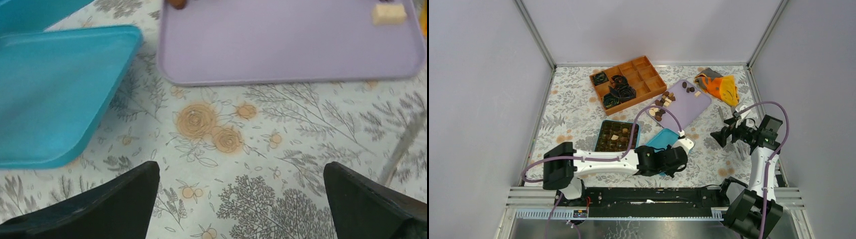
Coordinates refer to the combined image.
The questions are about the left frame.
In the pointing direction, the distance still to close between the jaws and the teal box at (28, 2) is 0.240 m.
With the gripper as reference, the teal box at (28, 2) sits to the left.
